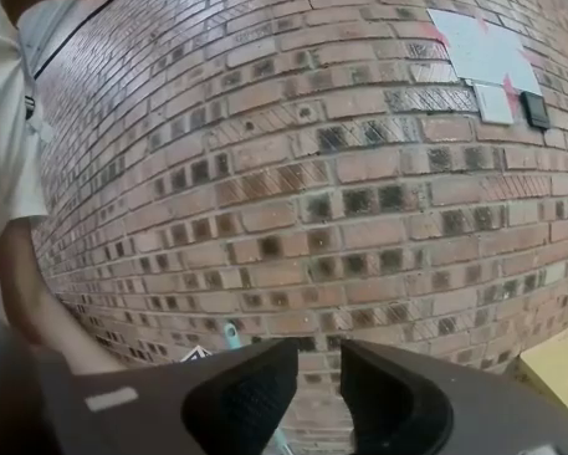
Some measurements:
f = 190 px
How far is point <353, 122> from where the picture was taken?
Depth: 30.8 centimetres.

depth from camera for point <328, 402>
Depth: 39.3 centimetres.

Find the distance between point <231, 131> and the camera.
Approximately 37.5 centimetres.

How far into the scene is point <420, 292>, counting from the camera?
30.1 centimetres, roughly.

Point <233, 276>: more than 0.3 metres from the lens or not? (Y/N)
Y

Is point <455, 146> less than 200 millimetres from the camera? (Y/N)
N

